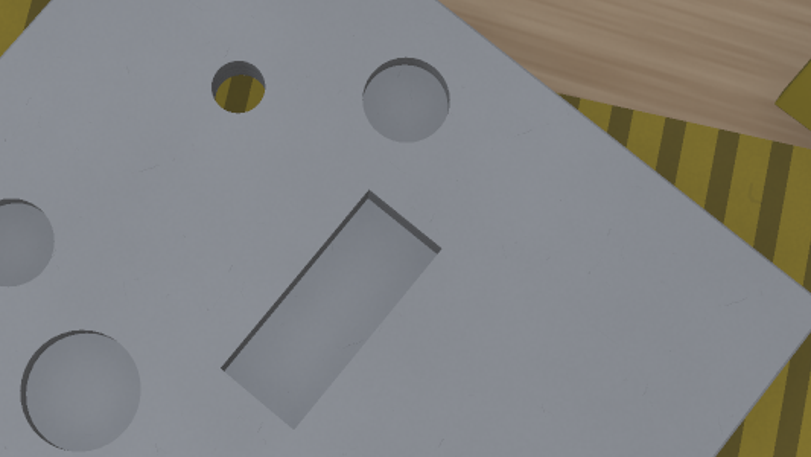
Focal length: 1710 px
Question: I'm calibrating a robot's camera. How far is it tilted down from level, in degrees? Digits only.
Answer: 81

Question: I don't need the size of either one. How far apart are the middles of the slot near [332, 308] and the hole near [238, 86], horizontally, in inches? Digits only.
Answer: 1.9

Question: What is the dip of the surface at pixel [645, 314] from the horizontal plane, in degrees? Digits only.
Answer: 0

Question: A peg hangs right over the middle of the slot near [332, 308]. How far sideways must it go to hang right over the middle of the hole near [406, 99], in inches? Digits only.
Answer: 1.7

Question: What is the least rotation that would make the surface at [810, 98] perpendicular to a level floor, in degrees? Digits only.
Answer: 33

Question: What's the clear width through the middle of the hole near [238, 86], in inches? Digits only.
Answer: 0.4

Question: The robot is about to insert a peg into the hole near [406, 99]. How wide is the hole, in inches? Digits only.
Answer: 0.7

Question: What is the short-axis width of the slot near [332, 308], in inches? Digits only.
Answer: 0.7

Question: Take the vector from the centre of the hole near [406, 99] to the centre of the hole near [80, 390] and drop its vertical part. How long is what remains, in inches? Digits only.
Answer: 3.4

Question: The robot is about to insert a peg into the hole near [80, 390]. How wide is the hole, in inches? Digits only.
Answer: 0.9

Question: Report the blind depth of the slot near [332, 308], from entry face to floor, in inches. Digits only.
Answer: 0.4

